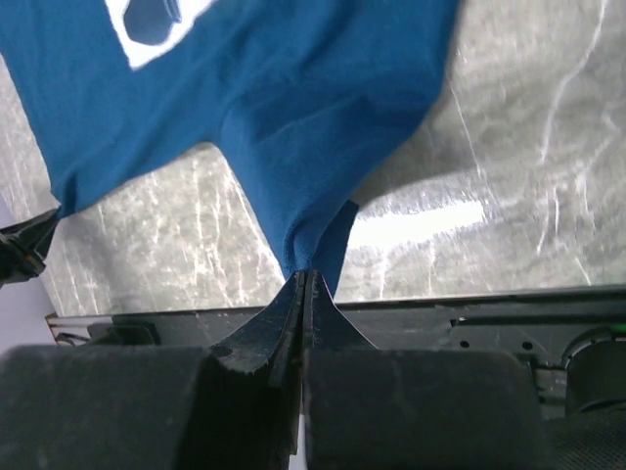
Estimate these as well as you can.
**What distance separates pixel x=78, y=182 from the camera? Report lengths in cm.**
50.2 cm.

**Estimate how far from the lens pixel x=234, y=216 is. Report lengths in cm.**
37.1 cm.

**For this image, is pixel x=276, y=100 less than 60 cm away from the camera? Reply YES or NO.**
YES.

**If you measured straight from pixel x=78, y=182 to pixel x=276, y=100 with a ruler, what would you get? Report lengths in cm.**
36.6 cm.

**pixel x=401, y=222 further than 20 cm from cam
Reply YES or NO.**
YES.

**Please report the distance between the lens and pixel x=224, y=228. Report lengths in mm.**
384 mm.

